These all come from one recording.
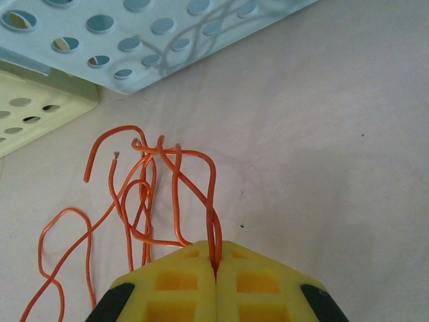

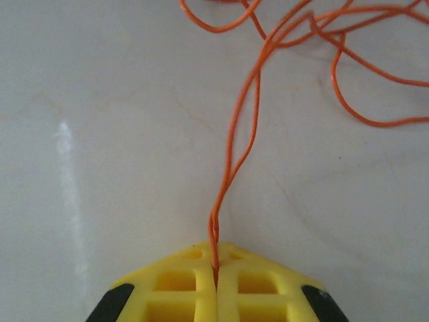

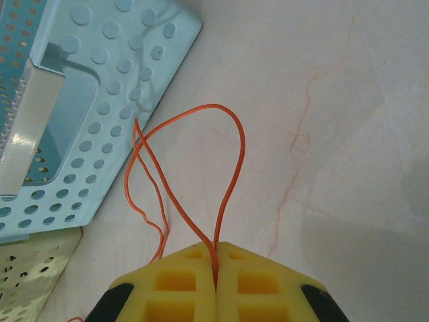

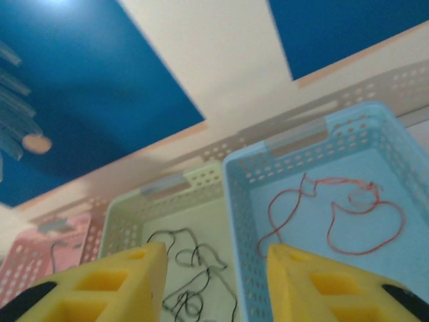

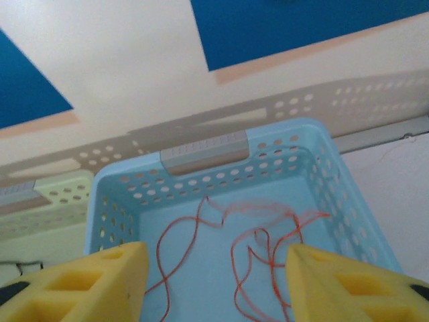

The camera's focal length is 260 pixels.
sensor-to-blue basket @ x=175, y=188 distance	268mm.
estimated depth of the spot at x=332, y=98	272mm.
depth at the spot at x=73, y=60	194mm.
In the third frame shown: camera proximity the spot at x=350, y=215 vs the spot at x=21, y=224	The spot at x=350, y=215.
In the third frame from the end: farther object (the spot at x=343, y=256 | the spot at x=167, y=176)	The spot at x=167, y=176.
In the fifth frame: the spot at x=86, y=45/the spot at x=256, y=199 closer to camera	The spot at x=86, y=45.
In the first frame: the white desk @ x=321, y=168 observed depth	110mm.
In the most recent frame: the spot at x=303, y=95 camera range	262mm.
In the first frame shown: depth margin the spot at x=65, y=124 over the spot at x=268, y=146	41mm.
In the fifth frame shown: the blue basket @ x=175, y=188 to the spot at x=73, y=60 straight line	142mm.
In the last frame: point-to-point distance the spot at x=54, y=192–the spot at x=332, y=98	296mm.
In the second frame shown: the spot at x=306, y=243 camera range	102mm.
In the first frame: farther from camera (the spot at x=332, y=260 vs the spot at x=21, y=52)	The spot at x=332, y=260.
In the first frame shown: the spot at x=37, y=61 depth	89mm.
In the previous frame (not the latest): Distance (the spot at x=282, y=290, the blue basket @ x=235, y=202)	266mm.
